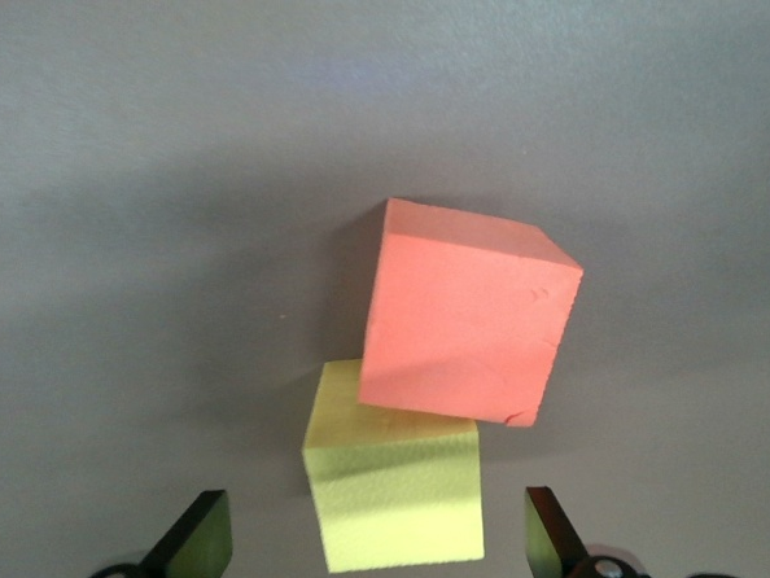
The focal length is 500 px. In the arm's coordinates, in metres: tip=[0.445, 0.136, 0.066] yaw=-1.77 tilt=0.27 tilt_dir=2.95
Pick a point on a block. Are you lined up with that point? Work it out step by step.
Block: at (392, 473)
Going straight down, the gripper lands at: (379, 477)
Error right in the picture ~ 0.004 m
Error up in the picture ~ 0.002 m
Picture right, in the arm's axes = (cos(yaw), sin(yaw)) = (cos(-1.77), sin(-1.77)) = (-0.198, -0.980)
Picture up, in the arm's axes = (-sin(yaw), cos(yaw)) = (0.980, -0.198)
Move = error right * picture right + error up * picture up = 0.004 * (-0.198, -0.980) + 0.002 * (0.980, -0.198) = (0.001, -0.004) m
Goal = tip + move = (0.445, 0.136) + (0.001, -0.004) = (0.446, 0.132) m
Distance to move = sqrt(0.001**2 + (-0.004)**2) = 0.004 m
Lined up (within 0.02 m)? 0.004 < 0.02, so yes
